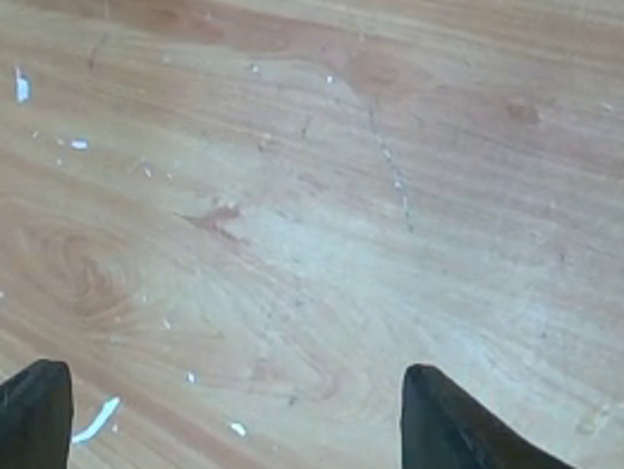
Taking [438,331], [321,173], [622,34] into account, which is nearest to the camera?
[622,34]

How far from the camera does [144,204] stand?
13.12 inches

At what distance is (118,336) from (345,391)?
0.332 ft

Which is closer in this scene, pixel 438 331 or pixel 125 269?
pixel 438 331

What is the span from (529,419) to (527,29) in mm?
104

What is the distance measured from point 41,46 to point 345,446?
19.7 centimetres

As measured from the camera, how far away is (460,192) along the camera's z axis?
0.262 m

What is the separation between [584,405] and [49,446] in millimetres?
155

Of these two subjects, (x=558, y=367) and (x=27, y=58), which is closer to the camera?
(x=558, y=367)

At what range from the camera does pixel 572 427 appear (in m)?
0.246

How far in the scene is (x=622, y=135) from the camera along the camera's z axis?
9.32 inches

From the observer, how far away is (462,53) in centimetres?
26.1

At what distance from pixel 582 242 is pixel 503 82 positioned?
0.048m

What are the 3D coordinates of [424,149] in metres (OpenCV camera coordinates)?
(0.032, -0.024, 0.268)

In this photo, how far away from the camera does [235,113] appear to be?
30.8 centimetres

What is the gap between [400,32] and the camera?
0.892ft

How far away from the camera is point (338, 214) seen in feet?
0.938

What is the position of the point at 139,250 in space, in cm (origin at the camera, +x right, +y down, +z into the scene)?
(-6.3, 0.6, 33.6)

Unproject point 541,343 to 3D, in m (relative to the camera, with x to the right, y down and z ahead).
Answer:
(0.061, 0.029, 0.250)

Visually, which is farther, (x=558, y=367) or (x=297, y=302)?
(x=297, y=302)

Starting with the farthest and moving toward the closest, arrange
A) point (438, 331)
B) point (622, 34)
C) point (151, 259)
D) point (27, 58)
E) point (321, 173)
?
point (27, 58) → point (151, 259) → point (321, 173) → point (438, 331) → point (622, 34)

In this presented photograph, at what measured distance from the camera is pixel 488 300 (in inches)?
10.17
